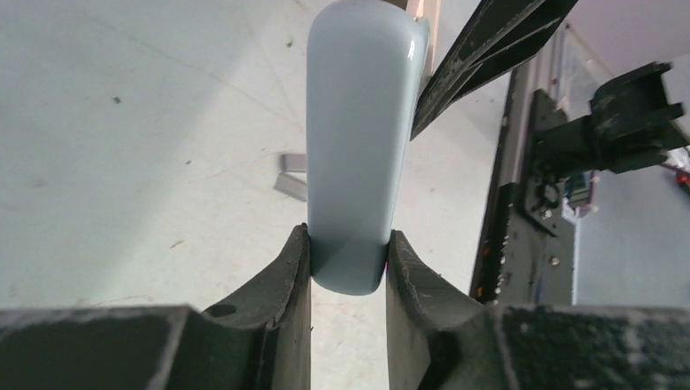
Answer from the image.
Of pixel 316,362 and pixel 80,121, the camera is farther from pixel 316,362.
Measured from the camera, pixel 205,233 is 24.5 cm away.
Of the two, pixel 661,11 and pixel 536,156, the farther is pixel 661,11.
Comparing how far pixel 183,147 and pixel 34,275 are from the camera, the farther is pixel 183,147.
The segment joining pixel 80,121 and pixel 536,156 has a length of 44.4 cm.
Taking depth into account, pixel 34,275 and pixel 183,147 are 10.4 cm apart.
